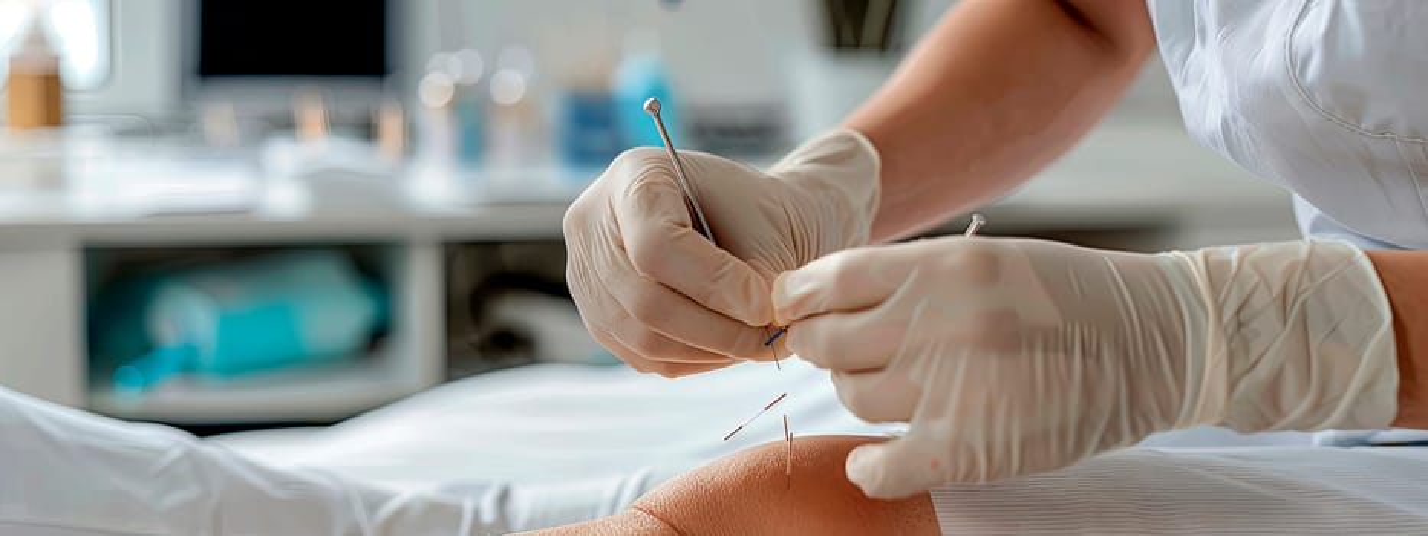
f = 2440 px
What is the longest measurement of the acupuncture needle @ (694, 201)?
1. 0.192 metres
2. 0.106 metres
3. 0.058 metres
2
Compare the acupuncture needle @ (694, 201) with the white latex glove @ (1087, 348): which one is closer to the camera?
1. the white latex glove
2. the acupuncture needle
1
